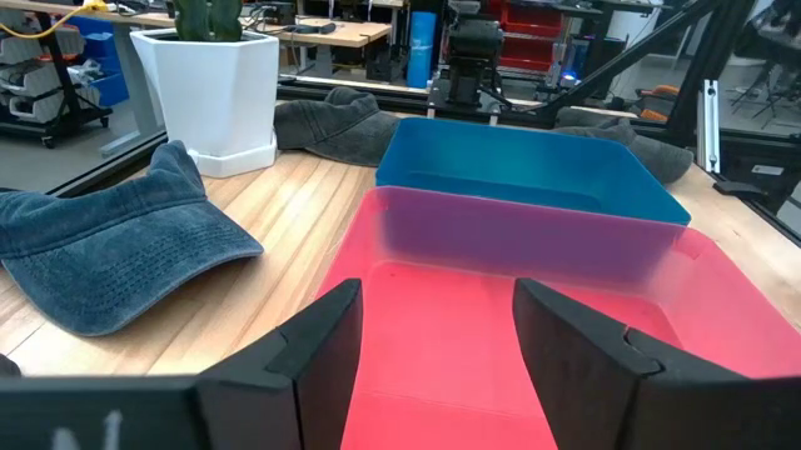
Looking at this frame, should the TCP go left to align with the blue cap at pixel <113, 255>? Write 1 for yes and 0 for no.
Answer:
1
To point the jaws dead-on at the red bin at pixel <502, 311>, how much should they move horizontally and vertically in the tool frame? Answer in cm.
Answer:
Move the gripper 6.6 cm to the right and 11.2 cm down.
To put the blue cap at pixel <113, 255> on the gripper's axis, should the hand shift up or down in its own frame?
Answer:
In the gripper frame, pointing straight at the blue cap at pixel <113, 255> requires the gripper to move down.
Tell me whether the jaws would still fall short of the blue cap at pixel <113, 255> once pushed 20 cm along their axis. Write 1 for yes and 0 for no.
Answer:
0
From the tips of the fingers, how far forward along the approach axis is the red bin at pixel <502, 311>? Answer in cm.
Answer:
Approx. 17.8 cm.
